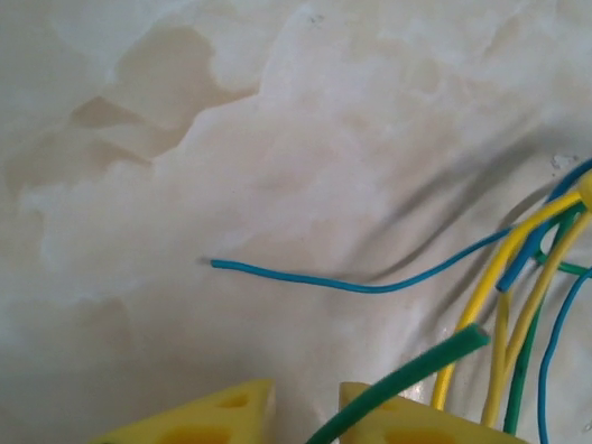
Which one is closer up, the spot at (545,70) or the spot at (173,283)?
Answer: spot at (173,283)
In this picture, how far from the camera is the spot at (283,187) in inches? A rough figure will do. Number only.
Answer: 5
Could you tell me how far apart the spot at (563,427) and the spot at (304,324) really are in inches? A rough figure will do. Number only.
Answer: 3
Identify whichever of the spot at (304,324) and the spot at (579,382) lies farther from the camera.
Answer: spot at (579,382)
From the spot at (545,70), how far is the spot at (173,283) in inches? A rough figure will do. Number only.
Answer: 6
